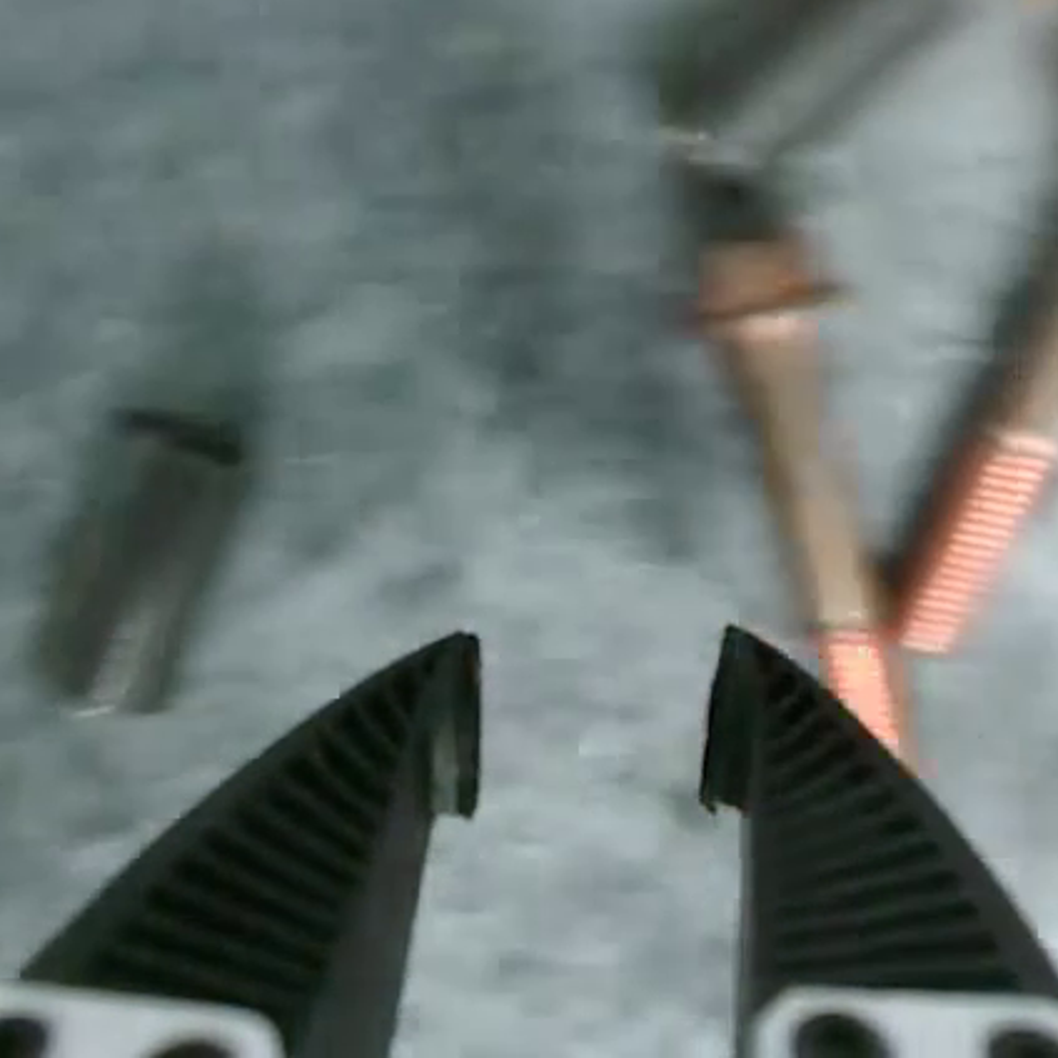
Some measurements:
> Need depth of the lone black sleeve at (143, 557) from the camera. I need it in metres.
~0.133 metres.
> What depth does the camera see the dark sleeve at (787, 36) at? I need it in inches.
~4.9 inches.
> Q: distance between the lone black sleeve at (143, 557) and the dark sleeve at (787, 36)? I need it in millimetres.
~95 millimetres.
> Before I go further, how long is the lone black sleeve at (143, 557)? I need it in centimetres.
~3.9 centimetres.
